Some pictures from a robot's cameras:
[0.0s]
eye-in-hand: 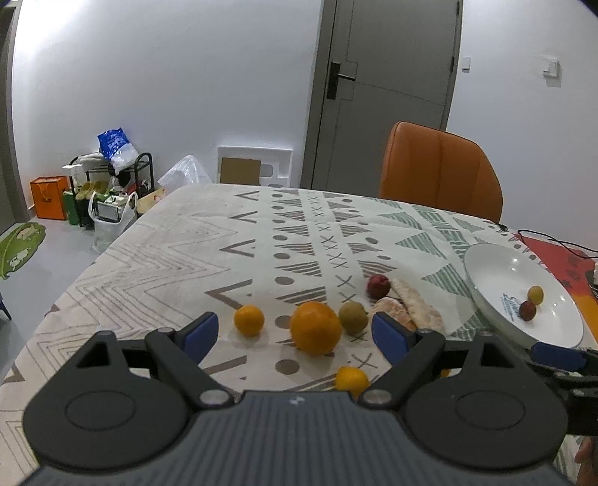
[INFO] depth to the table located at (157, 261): 28.5 centimeters
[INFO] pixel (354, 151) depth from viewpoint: 163.8 centimeters
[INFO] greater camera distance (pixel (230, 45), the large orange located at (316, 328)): pixel (230, 45)
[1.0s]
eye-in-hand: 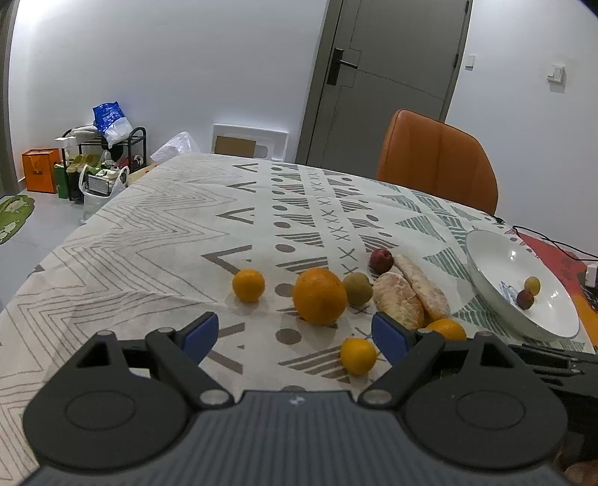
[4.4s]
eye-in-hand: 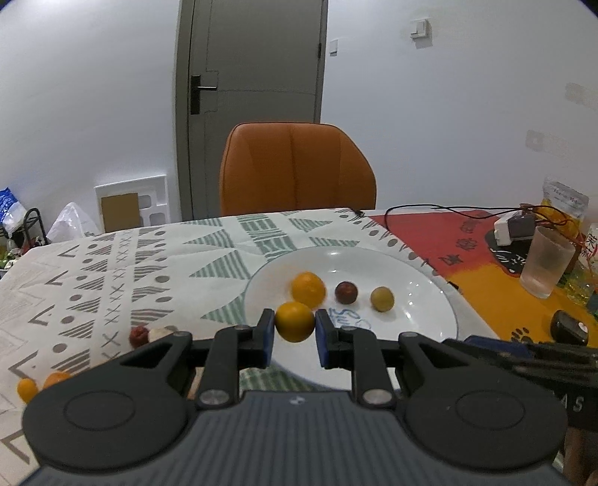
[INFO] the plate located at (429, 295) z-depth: 28.0 centimeters
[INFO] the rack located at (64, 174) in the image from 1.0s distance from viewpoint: 140.3 centimeters
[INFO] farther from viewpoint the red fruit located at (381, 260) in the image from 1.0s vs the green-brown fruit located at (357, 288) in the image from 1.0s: the red fruit
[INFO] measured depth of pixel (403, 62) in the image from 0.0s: 132.4 centimeters
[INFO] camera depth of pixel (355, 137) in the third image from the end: 159.2 centimeters
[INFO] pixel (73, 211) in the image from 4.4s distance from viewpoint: 118.9 centimeters
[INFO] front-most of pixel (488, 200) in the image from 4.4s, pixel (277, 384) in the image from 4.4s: pixel (277, 384) in the image from 4.4s
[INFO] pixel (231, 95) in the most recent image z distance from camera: 141.1 centimeters
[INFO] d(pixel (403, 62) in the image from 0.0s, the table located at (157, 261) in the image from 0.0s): 175.1 centimeters
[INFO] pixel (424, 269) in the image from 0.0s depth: 33.2 centimeters
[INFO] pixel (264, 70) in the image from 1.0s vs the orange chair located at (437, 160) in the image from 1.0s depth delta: 60.4 centimeters
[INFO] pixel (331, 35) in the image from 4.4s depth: 133.9 centimeters
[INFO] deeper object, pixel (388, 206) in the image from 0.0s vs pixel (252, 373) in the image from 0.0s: pixel (388, 206) in the image from 0.0s
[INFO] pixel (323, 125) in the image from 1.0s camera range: 156.5 centimeters
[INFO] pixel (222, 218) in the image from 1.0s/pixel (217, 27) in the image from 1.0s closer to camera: pixel (222, 218) in the image from 1.0s
